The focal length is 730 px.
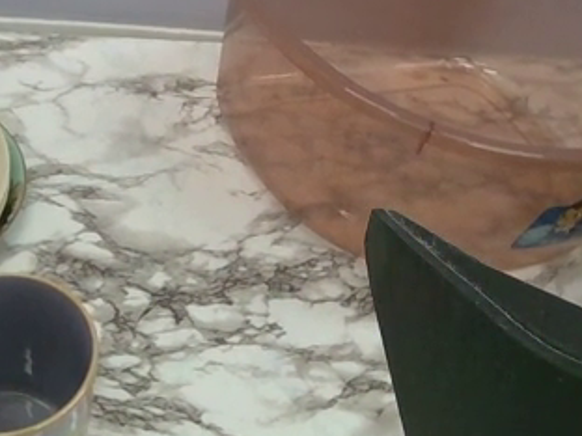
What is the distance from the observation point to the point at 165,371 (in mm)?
474

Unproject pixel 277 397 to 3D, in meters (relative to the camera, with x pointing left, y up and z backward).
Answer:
(0.011, -0.114, -0.486)

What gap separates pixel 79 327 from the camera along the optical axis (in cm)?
35.2

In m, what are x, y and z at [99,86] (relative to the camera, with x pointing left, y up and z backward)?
(0.176, 0.121, -0.650)

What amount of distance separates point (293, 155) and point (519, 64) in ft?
1.267

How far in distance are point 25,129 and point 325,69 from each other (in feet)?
0.878

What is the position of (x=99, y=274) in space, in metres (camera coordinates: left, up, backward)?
(0.135, -0.040, -0.509)

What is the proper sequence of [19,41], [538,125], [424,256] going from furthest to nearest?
[538,125], [19,41], [424,256]

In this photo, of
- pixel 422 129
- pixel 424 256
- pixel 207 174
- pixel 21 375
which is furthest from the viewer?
pixel 207 174

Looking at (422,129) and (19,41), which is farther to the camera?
(19,41)

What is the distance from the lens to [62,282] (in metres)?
0.497

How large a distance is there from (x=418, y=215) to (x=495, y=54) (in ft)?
1.215

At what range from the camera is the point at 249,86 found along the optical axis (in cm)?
57.9

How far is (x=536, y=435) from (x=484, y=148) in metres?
0.389

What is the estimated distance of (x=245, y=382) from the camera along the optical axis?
0.486 meters

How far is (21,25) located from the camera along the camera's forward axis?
68.4 centimetres

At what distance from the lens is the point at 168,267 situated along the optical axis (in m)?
0.532

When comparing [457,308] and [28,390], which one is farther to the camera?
[28,390]

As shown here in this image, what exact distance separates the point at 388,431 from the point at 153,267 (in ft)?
0.627

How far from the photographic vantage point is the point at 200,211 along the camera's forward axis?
57.9cm

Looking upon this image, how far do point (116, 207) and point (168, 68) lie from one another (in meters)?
0.198

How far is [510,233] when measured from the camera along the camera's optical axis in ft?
1.815

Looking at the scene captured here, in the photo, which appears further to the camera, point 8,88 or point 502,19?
point 502,19
